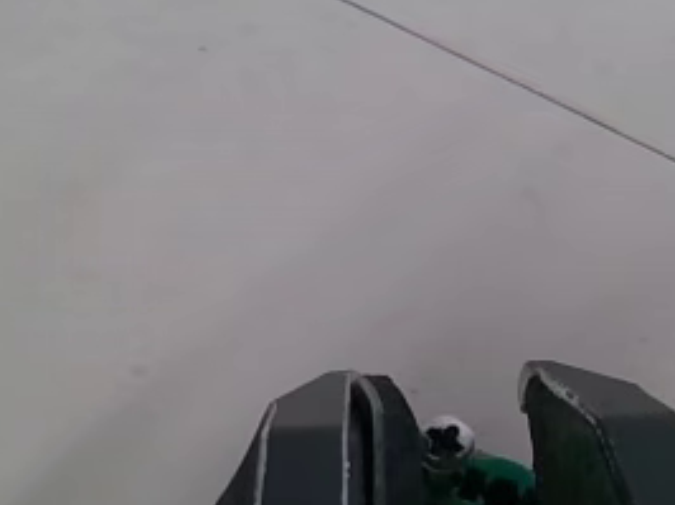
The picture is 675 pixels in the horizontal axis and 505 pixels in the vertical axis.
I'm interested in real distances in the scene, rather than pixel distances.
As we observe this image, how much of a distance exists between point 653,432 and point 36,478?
8.5cm

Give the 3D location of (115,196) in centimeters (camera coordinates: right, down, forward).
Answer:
(-3.7, -0.9, 17.0)

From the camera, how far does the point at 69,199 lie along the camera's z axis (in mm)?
170

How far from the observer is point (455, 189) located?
0.172 meters

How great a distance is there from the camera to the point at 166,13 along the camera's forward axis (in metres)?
0.217

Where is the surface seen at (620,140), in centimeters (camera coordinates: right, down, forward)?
(5.1, -2.0, 18.2)

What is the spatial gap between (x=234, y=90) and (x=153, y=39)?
2.6 cm

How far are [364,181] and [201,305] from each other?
0.128ft

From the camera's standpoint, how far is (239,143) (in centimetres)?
18.1

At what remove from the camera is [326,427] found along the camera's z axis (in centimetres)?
7.7

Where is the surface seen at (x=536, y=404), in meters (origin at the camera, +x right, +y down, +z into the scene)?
(0.019, 0.014, 0.093)

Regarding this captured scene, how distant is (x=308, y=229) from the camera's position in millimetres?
164

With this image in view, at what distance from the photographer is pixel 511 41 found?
208mm

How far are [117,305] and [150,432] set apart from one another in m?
0.025

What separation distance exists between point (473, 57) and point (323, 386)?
13.1 cm

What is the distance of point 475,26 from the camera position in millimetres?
213

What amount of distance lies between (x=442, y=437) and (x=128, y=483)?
0.045m

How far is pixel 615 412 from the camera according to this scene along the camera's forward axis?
78 mm
